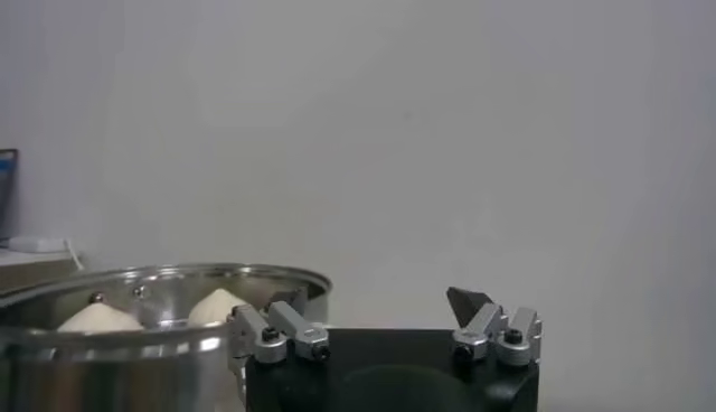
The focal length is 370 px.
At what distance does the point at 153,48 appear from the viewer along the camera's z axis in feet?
2.66

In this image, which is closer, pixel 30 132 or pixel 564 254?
pixel 564 254

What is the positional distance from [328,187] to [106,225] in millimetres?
562

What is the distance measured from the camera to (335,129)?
2.138 feet

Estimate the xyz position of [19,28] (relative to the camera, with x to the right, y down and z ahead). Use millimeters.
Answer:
(-914, -477, 975)

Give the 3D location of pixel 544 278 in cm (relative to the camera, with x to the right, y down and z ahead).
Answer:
(25.8, 10.0, 51.7)

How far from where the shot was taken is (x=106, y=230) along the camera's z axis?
0.83 metres

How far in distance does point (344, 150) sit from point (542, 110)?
0.32 metres

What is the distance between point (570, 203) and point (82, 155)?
103.5 cm

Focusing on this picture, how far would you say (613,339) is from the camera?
1.581 ft

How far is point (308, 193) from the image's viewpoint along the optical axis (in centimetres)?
66.3

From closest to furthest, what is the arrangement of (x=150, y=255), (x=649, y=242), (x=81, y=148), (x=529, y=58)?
1. (x=649, y=242)
2. (x=529, y=58)
3. (x=150, y=255)
4. (x=81, y=148)

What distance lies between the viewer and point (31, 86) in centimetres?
94.9

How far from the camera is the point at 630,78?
19.43 inches

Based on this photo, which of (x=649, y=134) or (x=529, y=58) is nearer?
(x=649, y=134)

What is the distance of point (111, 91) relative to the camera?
2.793 feet

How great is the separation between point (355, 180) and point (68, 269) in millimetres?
753

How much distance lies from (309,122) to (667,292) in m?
0.59

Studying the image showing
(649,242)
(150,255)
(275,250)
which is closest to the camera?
(649,242)

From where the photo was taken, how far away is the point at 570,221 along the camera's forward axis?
1.649 feet

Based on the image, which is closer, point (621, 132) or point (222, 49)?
point (621, 132)

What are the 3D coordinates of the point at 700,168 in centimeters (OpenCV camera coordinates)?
(42.4, -4.9, 45.4)

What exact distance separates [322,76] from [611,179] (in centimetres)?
48.5
